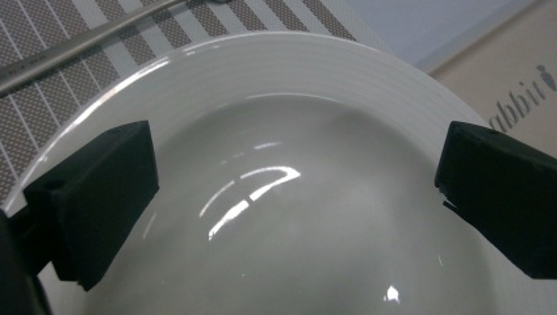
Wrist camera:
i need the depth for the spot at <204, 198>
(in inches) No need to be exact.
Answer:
approximately 5 inches
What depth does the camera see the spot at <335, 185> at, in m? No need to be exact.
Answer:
approximately 0.14 meters
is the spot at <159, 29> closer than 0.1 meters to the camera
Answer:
no
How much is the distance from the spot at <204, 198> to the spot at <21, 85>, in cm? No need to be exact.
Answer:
approximately 12 centimeters
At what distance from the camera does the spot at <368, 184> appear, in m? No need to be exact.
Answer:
approximately 0.14 meters
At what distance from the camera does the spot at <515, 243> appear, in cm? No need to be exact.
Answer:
approximately 7 centimeters
